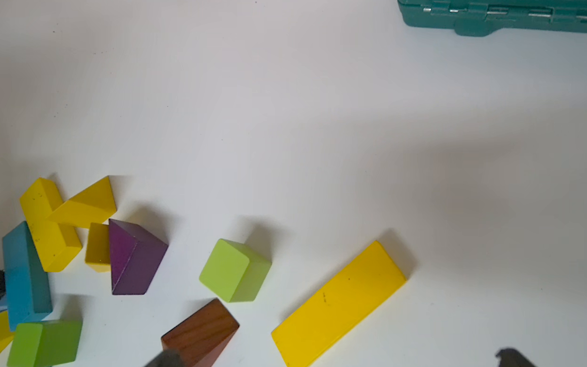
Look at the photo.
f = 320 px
[request] How do the slanted yellow bar seen at (338, 309) and the spot at (138, 330) compare, which is closer to the camera? Use a full sentence.
[reply] Of the slanted yellow bar seen at (338, 309) and the spot at (138, 330), the camera is closer to the slanted yellow bar seen at (338, 309).
[request] Camera distance of the spot at (269, 195)? Use a full sentence.
[reply] In this image, the depth of the spot at (269, 195) is roughly 25.7 cm.
[request] Is the lime-green cube seen at (234, 269) located more distant from the camera compared to the spot at (213, 56)? Reply YES or NO.
[reply] NO
[request] Out of the spot at (105, 21) and the spot at (347, 256), which one is the farther away? Use a full sentence.
[reply] Comparing the spot at (105, 21) with the spot at (347, 256), the object at greater depth is the spot at (105, 21).
[request] What's the distance to the spot at (271, 21) from the camera position? Use a full sentence.
[reply] From where the picture was taken, the spot at (271, 21) is about 31.3 cm away.
[request] Checking: how far is the lime-green cube seen at (234, 269) from the slanted yellow bar seen at (338, 309)? Use a full sentence.
[reply] The Euclidean distance from the lime-green cube seen at (234, 269) to the slanted yellow bar seen at (338, 309) measures 7.3 cm.
[request] The spot at (554, 77) — depth? Use a full sentence.
[reply] The picture puts the spot at (554, 77) at a depth of 19.4 cm.
